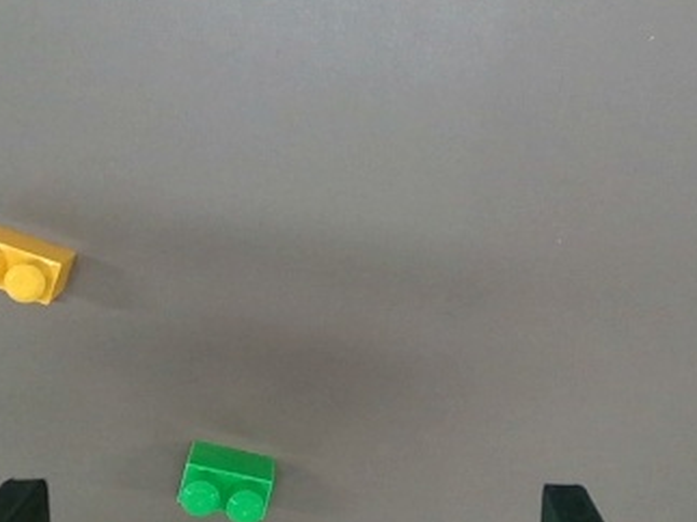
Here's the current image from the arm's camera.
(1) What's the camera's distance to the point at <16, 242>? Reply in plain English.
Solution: The z-distance from the camera to the point at <16, 242> is 57.0 centimeters.
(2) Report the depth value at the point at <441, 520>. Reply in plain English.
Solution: The z-distance from the camera to the point at <441, 520> is 66.6 centimeters.
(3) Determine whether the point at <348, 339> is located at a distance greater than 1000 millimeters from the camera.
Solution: No.
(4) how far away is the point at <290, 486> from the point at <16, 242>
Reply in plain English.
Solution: The straight-line distance between the point at <16, 242> and the point at <290, 486> is 27.0 centimeters.
